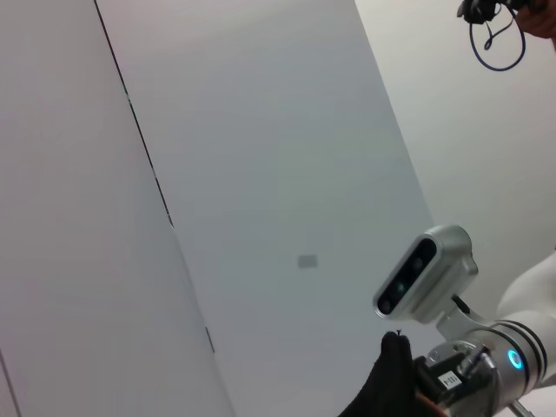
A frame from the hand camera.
Find the distance between the point at (380, 134) and the camera. 0.828 m
How long would a straight line from the point at (380, 134) to the point at (313, 308) be? 0.301 m
I'd like the distance from the camera to the point at (126, 73). 0.911 m
what is distance of the point at (474, 143) to the camera 1.653 m
Find the distance between the point at (126, 73) and the point at (391, 34). 1.061 m
From where this photo was taken, how far away is the point at (425, 157)? 1.696 m
